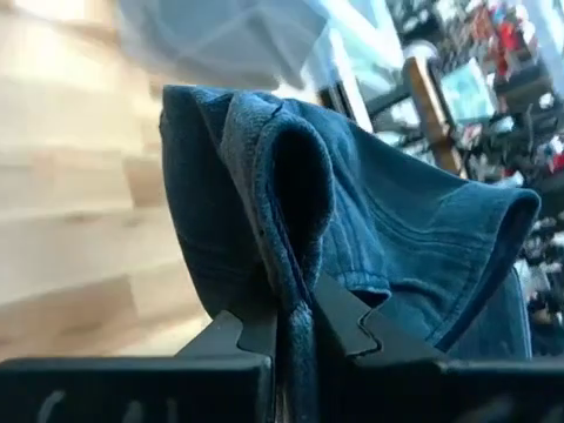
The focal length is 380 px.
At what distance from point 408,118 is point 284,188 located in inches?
68.24

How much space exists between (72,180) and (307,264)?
0.636ft

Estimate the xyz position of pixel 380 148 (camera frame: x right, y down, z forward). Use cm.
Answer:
(5.0, -3.2, 19.8)

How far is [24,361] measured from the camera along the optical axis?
33 millimetres

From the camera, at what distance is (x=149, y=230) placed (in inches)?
10.33

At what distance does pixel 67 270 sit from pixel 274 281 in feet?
0.56

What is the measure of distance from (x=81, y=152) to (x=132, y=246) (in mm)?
69

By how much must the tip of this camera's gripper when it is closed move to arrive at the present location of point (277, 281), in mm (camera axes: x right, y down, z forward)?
(-3, -4, -25)

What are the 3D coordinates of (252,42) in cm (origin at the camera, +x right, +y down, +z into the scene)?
(-2.6, -14.2, 31.9)

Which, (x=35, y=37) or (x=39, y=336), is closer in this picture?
(x=39, y=336)

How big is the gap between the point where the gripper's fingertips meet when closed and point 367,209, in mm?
89

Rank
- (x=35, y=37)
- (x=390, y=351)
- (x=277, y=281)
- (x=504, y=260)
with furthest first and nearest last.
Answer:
1. (x=35, y=37)
2. (x=504, y=260)
3. (x=277, y=281)
4. (x=390, y=351)

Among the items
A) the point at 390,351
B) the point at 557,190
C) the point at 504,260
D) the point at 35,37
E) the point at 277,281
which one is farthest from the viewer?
the point at 557,190

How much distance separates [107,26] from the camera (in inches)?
11.38

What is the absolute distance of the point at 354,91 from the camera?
684 millimetres

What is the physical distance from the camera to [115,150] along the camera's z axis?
259 millimetres

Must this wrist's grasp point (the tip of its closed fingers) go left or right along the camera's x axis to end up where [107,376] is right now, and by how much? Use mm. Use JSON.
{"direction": "left", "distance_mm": 18}

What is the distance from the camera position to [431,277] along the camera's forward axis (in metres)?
0.18

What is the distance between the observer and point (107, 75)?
274 millimetres

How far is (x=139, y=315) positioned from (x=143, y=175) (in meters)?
0.10

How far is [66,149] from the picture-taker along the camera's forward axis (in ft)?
0.75

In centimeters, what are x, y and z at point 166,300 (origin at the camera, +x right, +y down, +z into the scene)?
(-8.0, 6.1, 25.6)

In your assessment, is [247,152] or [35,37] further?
[35,37]

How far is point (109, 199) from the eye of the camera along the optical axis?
243 millimetres

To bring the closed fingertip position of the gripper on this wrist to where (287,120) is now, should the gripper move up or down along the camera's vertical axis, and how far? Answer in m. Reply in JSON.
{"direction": "up", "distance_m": 0.041}

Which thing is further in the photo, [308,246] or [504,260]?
[504,260]

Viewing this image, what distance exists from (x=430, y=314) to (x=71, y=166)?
8.55 inches
